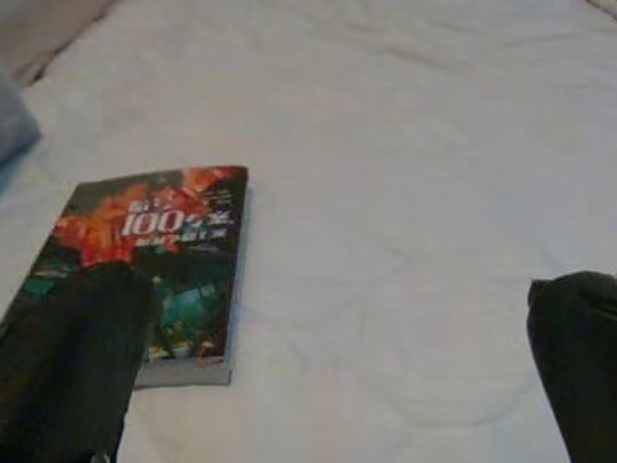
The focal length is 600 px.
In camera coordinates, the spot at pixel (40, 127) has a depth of 629 millimetres.
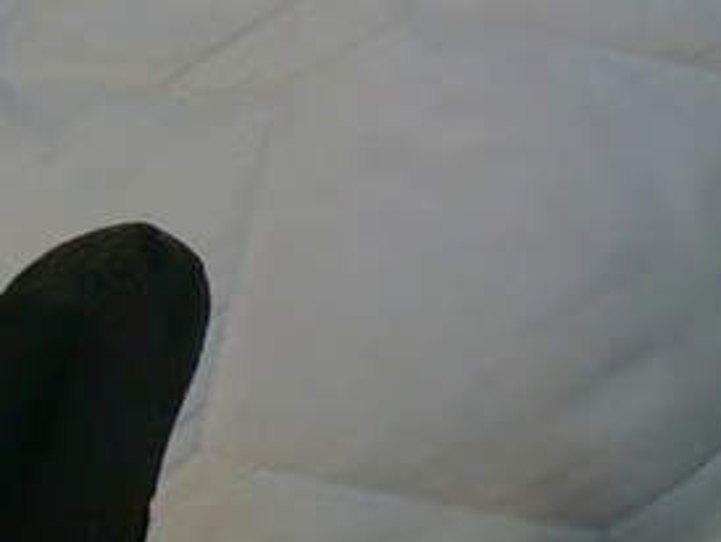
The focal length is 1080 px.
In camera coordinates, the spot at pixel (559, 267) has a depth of 230 millimetres.
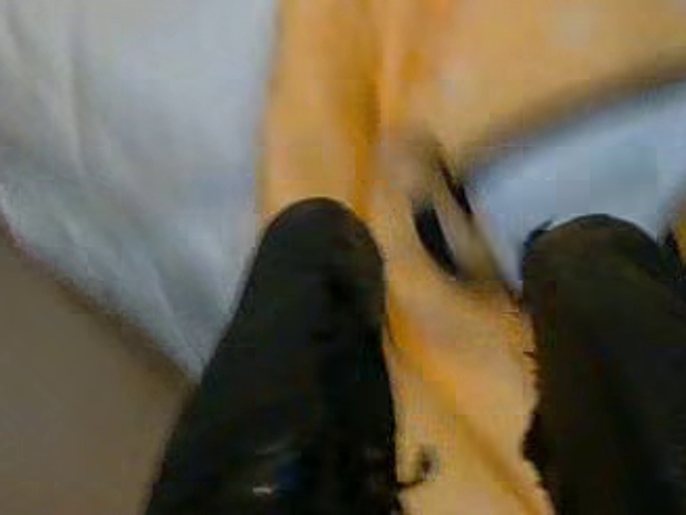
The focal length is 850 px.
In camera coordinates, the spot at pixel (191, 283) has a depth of 323 millimetres.
